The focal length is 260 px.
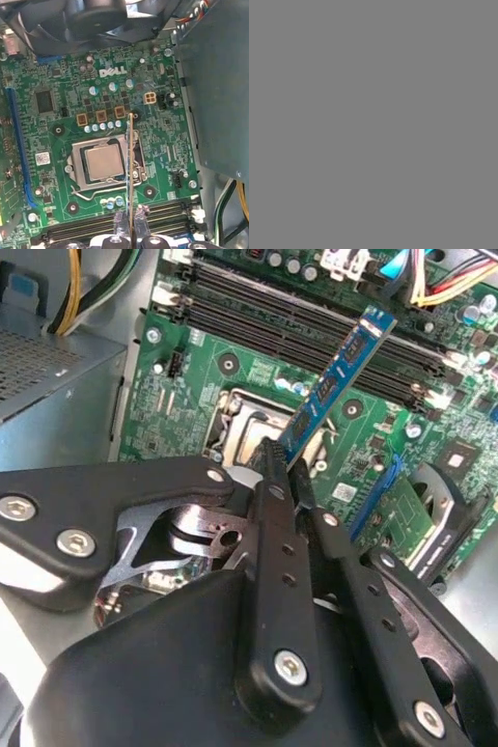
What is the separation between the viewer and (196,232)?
245mm

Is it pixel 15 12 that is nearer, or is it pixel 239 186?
pixel 15 12

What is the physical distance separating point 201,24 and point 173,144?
0.11 m

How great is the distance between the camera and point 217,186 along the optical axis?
0.900ft

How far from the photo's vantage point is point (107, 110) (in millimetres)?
251

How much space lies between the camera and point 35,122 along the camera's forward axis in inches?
9.66

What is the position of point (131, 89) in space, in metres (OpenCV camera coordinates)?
(0.007, -0.034, 0.255)

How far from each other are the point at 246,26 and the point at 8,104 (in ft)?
0.63

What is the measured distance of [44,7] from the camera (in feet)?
0.46

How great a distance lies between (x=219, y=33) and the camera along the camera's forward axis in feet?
0.61

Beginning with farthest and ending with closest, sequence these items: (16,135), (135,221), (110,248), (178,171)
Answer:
1. (178,171)
2. (16,135)
3. (135,221)
4. (110,248)

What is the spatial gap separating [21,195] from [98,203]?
2.83 inches

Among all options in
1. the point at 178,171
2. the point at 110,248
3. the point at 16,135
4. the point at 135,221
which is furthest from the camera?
the point at 178,171

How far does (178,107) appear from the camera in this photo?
10.24 inches

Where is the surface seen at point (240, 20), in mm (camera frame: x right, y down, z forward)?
(70, -63, 157)

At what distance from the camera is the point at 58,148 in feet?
0.81

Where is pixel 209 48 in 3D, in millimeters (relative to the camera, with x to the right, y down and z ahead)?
(66, -59, 204)

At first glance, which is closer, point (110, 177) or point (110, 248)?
point (110, 248)

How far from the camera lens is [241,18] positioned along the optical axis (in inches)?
6.13

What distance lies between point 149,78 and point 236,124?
0.10 m

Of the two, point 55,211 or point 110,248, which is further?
point 55,211

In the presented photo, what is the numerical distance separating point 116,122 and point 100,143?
0.02 metres

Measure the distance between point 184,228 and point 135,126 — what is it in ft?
0.35
